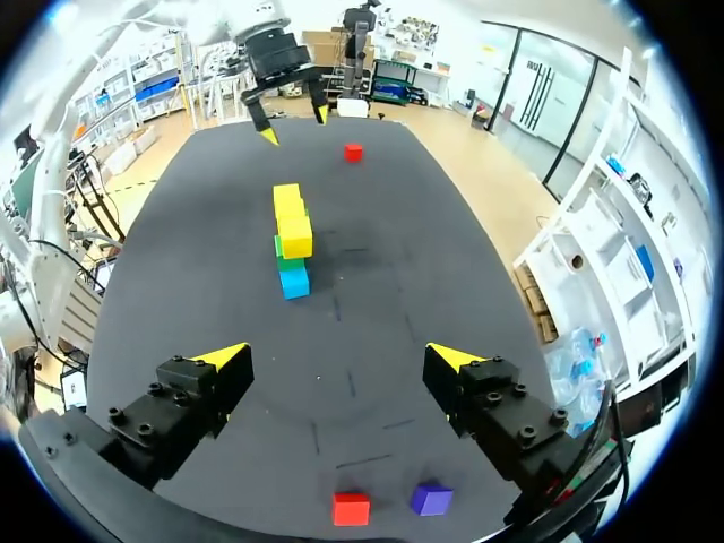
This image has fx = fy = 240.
Q: Which is at a greater distance from the camera, the point at <396, 108> or the point at <146, 258>?
A: the point at <396, 108>
Q: Which object, the point at <401, 171> or the point at <531, 348>, has more distance to the camera?
A: the point at <401, 171>
Q: Estimate depth: the point at <438, 76>. Report lengths in metres.
A: 2.895 m
Q: Distance, the point at <531, 348> to the point at <438, 76> (metres)?
A: 4.410 m
Q: Next: the point at <423, 253> or the point at <404, 131>, which is closer to the camera?
A: the point at <423, 253>
